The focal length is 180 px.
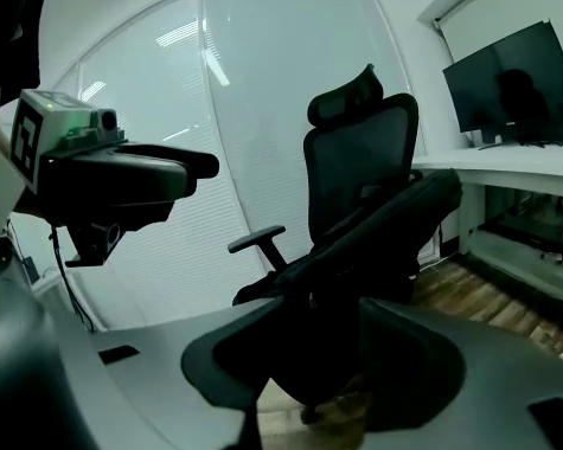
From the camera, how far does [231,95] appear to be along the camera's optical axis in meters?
0.84

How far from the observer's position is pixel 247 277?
110.7 centimetres

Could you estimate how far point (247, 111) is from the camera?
860mm

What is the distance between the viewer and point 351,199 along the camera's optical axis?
606 millimetres

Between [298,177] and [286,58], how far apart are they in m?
0.69

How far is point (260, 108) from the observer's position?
0.85 m

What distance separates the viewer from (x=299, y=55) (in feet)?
2.47

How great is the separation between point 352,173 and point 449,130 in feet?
3.19

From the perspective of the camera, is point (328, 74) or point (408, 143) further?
point (328, 74)

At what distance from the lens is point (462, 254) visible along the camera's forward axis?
3.001ft

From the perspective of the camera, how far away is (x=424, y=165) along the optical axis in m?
0.53

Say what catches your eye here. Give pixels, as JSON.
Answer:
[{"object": "chair", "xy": [363, 190]}]

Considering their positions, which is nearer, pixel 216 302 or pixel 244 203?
pixel 244 203

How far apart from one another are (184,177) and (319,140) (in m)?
0.76

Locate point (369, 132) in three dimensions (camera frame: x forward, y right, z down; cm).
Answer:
(51.6, 29.3, -32.0)

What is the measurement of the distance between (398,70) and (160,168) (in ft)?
4.52

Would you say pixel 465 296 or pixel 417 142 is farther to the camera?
pixel 417 142

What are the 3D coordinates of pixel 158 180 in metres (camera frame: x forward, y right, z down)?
(0.096, -0.073, -0.024)
